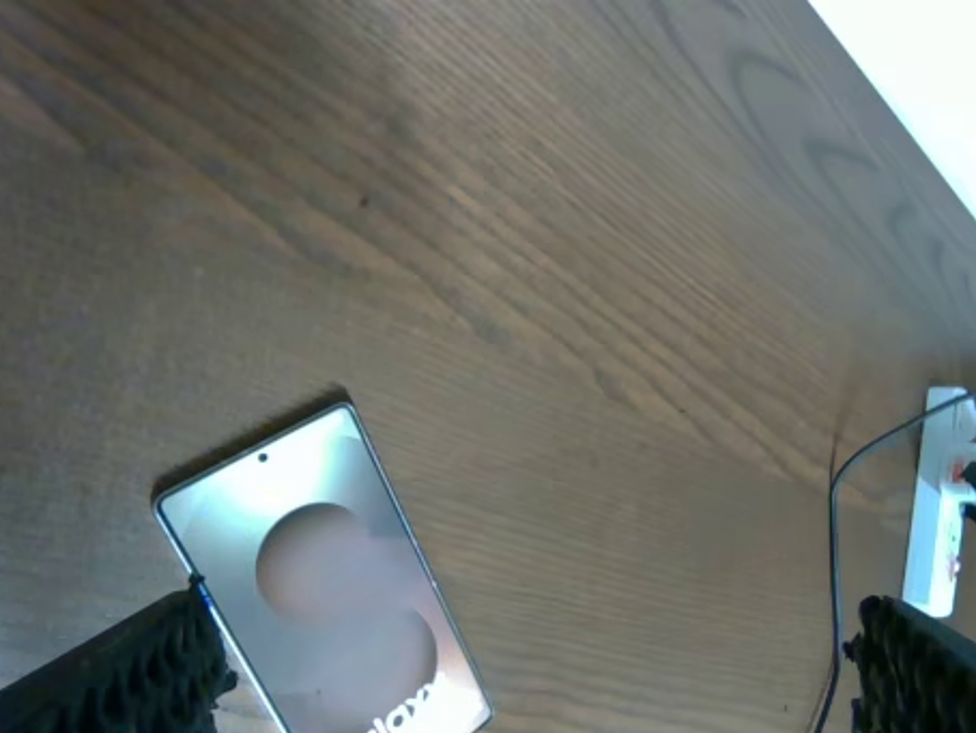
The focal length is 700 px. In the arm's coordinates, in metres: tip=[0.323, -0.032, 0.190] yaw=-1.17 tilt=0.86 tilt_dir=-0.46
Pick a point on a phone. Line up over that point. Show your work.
Phone: pixel (286, 525)
Where the gripper would land: (183, 507)
Error right in the picture ≈ 0.035 m
Error up in the picture ≈ -0.009 m
Picture right, in the arm's axes = (cos(yaw), sin(yaw)) = (cos(-1.17), sin(-1.17)) = (0.390, -0.921)
Picture up, in the arm's axes = (-sin(yaw), cos(yaw)) = (0.921, 0.390)
Move = error right · picture right + error up · picture up = 0.035 · (0.390, -0.921) + (-0.009) · (0.921, 0.390) = (0.005, -0.036) m
Goal = tip + move = (0.323, -0.032) + (0.005, -0.036) = (0.328, -0.068) m
Length of the move = √(0.005² + (-0.036)²) = 0.036 m
Lined up before moving (within 0.02 m)? 0.036 ≥ 0.02, so no
